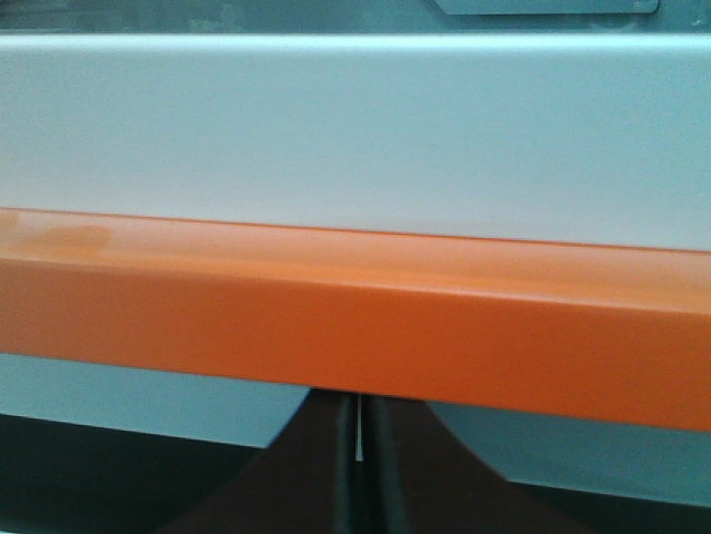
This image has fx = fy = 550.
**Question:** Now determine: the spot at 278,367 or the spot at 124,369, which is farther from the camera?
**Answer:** the spot at 124,369

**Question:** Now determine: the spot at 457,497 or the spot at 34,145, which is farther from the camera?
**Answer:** the spot at 34,145

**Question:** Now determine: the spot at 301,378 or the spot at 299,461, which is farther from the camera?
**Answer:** the spot at 301,378

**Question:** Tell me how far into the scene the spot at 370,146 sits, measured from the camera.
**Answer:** 0.108 metres

